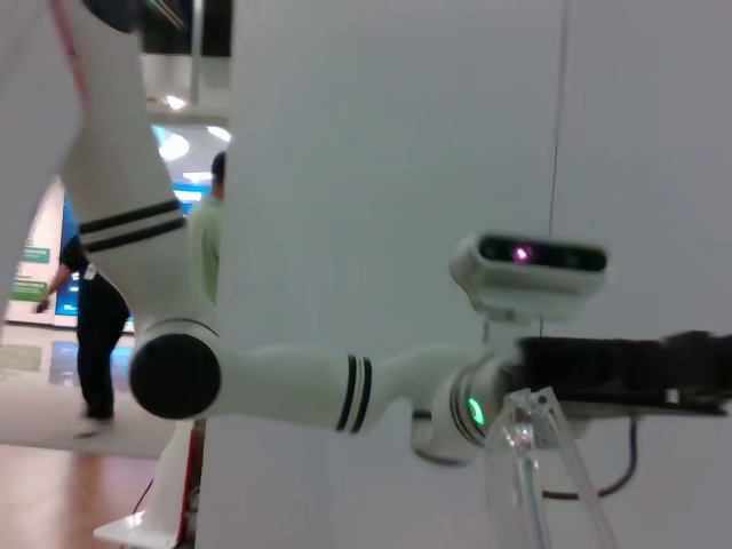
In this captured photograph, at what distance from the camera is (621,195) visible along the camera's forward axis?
0.749 meters

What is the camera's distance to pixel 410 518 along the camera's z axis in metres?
0.747

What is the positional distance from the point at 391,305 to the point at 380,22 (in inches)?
12.60

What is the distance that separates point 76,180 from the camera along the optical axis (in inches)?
17.44

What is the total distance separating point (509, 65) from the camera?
768mm

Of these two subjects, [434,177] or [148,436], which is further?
[148,436]

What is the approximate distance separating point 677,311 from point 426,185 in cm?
29.8

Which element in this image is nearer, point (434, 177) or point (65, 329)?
point (434, 177)

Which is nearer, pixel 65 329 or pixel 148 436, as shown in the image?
pixel 148 436

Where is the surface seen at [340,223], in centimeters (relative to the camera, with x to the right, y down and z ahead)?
(-3.8, -6.0, 77.5)

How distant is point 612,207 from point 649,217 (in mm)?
39

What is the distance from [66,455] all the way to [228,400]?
224.7cm

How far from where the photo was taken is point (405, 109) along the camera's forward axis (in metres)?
0.776

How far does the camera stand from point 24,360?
3684 mm

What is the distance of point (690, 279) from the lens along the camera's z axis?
0.738 m

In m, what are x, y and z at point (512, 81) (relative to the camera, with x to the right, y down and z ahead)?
(0.153, -0.215, 0.767)

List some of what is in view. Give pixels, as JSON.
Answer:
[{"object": "glasses", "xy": [527, 446]}]

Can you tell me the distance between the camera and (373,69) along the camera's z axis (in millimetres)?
782
